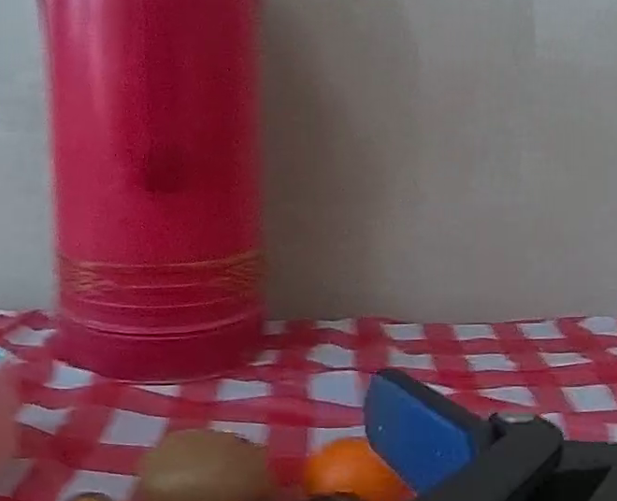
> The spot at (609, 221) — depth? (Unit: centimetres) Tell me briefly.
It's 55.5 centimetres away.
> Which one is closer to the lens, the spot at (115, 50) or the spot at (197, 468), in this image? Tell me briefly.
Closer: the spot at (197, 468)
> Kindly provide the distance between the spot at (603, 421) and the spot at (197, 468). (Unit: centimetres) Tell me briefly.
Estimated: 24.1 centimetres.
